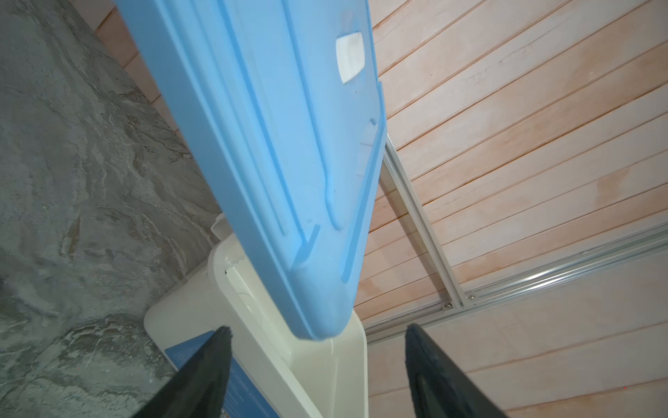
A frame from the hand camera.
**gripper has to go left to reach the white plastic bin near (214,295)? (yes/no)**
Yes.

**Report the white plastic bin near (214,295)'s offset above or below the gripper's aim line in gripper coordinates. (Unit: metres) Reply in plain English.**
The gripper should go 0.097 m down.

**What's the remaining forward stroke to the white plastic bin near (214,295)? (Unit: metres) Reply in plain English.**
About 0.114 m.

